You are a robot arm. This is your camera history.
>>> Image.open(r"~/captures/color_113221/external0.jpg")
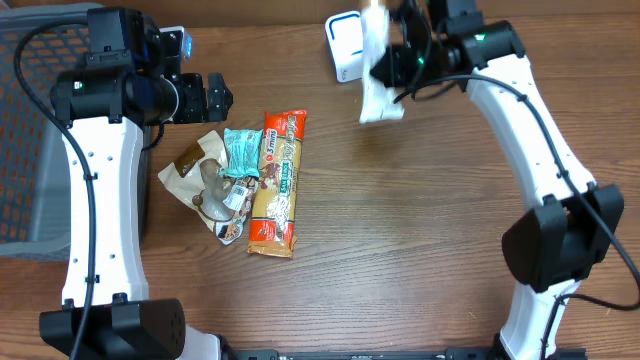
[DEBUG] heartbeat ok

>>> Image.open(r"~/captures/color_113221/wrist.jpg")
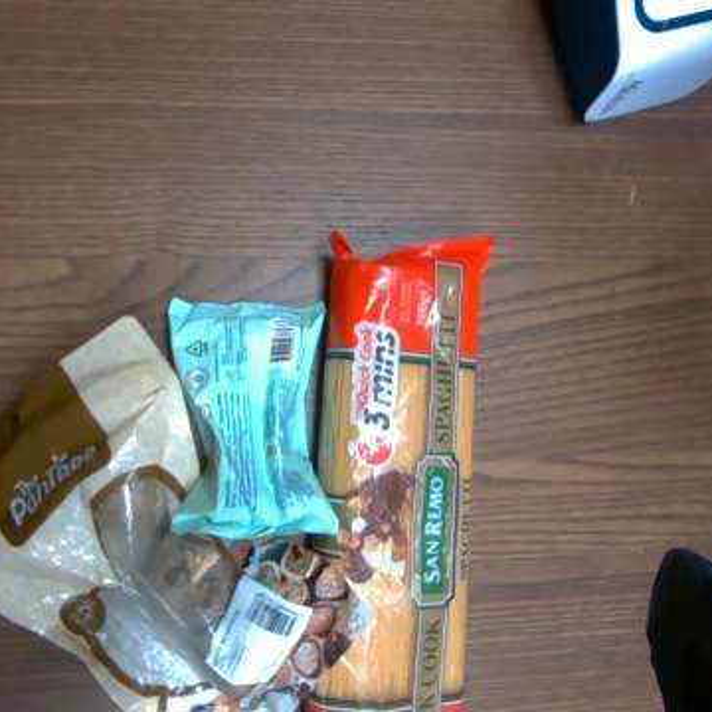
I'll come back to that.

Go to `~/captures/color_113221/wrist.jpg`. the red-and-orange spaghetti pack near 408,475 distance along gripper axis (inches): 8.0
